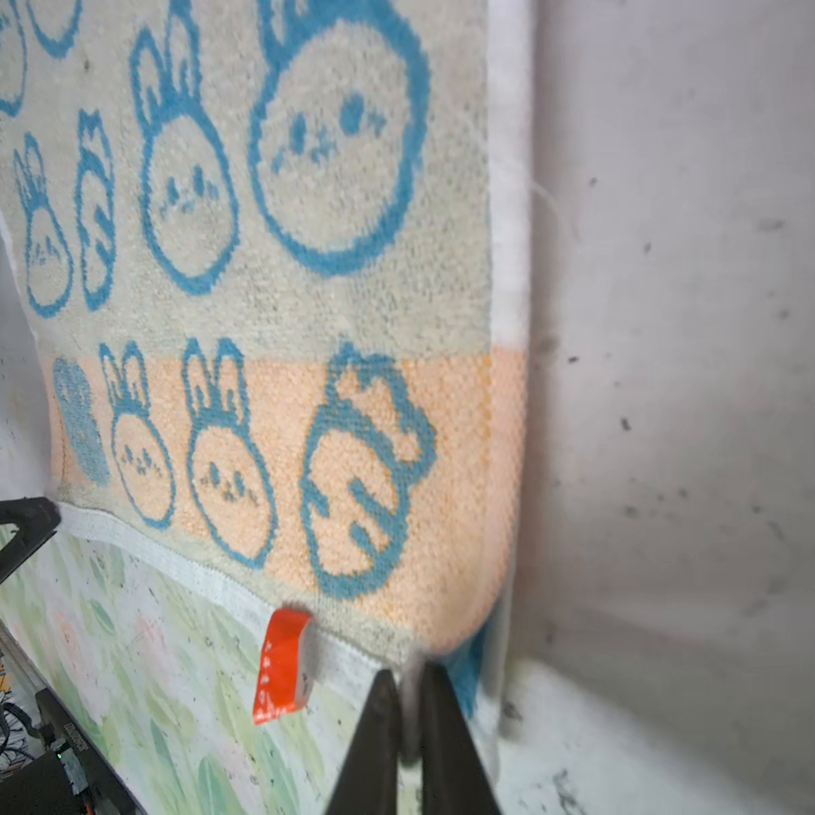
In the camera image, which side of the towel at (265, 219) is the hand on: right or left?
right
In the photo, which way is away from the towel at (265, 219) for the gripper, vertically speaking?
down
Advancing 10 cm: do the gripper fingertips pass the towel at (265, 219)? Reply YES or NO.
YES
